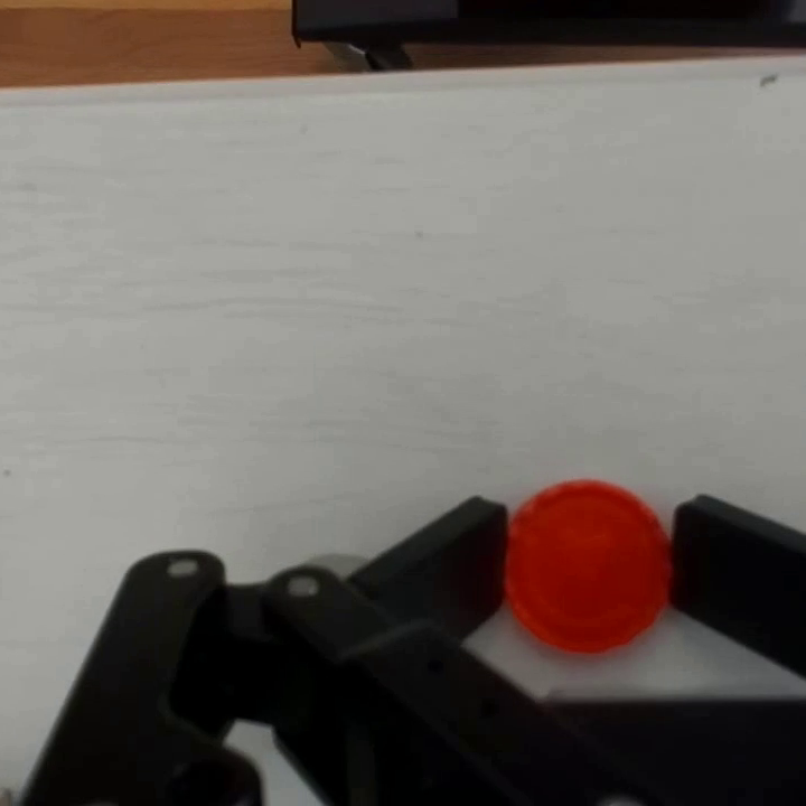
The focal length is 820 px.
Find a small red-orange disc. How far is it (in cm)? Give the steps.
Position in the image: (587, 566)
Endpoints: (588, 479), (588, 655)
Size in pixels = 655 − 479 = 176 px
True size ≈ 3.2 cm
Distance from the camera = focal length × true size / size in pixels = 820 × 3.2 / 176 = 14.9 cm
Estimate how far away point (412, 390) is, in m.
0.157
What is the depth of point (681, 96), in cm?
15.9
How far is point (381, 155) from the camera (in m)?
0.158
